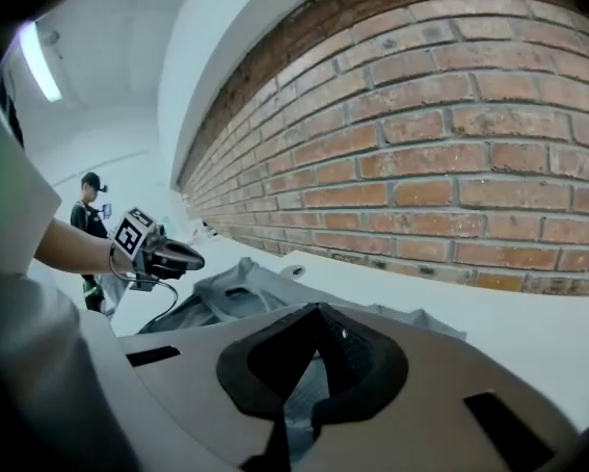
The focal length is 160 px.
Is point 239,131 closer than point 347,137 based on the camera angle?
No

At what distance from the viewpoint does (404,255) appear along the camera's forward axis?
0.29 meters

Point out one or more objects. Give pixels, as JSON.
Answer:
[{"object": "garment", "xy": [237, 286]}, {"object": "person", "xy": [87, 224]}, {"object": "grey strip", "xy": [299, 390]}]

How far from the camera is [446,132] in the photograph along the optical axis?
0.494 ft

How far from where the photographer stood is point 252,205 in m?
0.66

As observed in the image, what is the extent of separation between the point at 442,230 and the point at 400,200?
3.94 inches

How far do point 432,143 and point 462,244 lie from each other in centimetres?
19.4

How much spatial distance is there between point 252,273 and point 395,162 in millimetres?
415

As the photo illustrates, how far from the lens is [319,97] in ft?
0.92

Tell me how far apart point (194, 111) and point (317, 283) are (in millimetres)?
916

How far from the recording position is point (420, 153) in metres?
0.20

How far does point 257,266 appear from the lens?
1.436ft

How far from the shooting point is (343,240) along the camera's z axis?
1.295 feet

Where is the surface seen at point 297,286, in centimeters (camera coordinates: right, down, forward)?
(0.5, 10.2, 31.2)

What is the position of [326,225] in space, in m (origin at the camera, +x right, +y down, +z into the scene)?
(0.087, -0.029, 0.414)

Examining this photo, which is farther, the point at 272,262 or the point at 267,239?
the point at 267,239

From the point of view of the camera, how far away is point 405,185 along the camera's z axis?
238 millimetres

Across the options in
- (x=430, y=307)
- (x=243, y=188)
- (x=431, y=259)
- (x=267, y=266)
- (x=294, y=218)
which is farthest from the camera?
(x=243, y=188)
